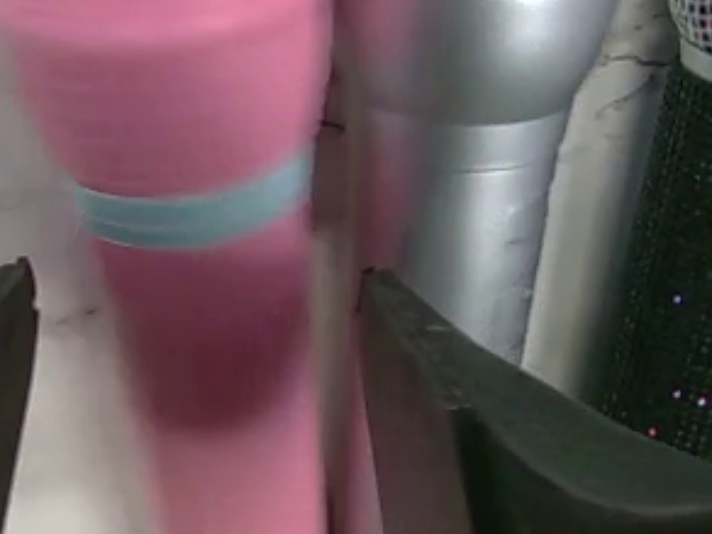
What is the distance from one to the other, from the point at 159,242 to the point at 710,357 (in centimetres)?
11.5

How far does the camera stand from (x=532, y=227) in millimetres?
152

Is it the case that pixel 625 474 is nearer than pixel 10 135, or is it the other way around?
pixel 625 474

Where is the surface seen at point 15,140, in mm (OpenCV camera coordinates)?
(-57, -21, 154)

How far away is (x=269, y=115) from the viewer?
11.9 cm

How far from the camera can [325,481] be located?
0.19m

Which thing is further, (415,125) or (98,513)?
(98,513)

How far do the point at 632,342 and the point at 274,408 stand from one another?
0.08 meters

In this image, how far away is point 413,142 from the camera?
138 mm

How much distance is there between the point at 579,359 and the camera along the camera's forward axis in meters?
0.23

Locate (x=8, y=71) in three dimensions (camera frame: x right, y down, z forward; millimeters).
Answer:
(-57, -32, 148)

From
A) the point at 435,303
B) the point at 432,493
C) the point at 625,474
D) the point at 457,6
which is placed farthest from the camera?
the point at 435,303

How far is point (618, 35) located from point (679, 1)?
0.02 metres

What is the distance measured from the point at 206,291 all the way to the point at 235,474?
38 mm

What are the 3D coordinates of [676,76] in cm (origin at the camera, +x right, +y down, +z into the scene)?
(5.9, -3.5, 18.1)

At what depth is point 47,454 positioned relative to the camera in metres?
0.19

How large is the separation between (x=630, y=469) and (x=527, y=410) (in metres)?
0.02

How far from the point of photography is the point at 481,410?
0.09 meters

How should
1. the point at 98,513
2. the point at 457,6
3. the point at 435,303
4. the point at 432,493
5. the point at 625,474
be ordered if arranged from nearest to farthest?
1. the point at 625,474
2. the point at 432,493
3. the point at 457,6
4. the point at 435,303
5. the point at 98,513

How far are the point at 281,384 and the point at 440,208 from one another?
0.04 metres

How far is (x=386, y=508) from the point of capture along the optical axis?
12.9 centimetres

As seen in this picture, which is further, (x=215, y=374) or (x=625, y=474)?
(x=215, y=374)

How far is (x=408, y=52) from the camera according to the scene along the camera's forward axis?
128 mm
